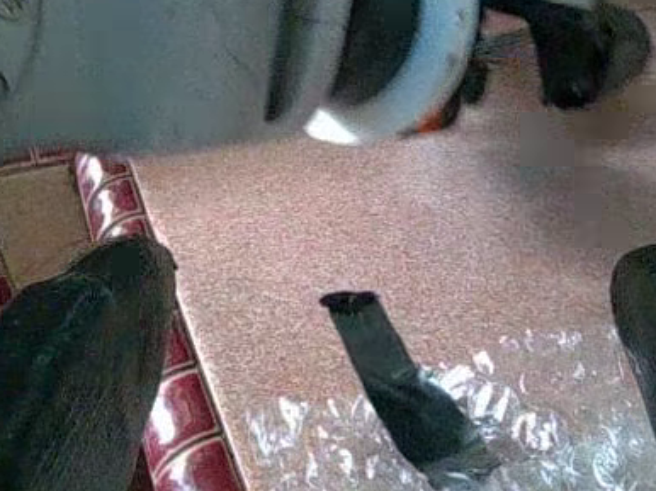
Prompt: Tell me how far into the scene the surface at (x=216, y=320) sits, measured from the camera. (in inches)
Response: Somewhere near 6.9 inches.

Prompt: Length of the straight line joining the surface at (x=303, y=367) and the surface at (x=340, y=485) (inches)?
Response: 1.3 inches

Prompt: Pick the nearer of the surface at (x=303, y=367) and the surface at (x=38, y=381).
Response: The surface at (x=38, y=381) is nearer.

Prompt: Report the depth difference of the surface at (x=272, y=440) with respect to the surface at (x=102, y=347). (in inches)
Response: Around 3.0 inches, I think.

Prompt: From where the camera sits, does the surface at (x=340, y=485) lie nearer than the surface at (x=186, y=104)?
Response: No

